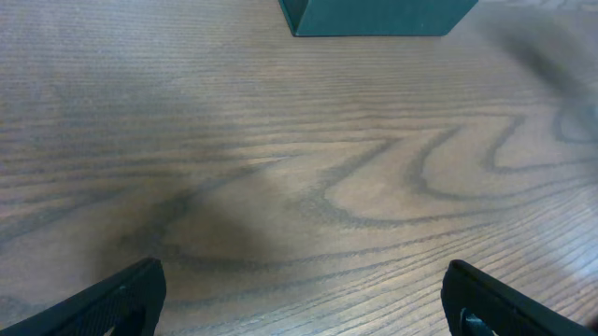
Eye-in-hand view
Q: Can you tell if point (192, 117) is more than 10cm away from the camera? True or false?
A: true
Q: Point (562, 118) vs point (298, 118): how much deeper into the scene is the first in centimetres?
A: 13.2cm
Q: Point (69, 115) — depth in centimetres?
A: 18.9cm
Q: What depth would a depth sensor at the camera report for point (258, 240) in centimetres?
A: 19.7cm
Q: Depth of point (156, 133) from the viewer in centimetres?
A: 20.3cm
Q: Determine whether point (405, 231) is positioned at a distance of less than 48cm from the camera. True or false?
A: true
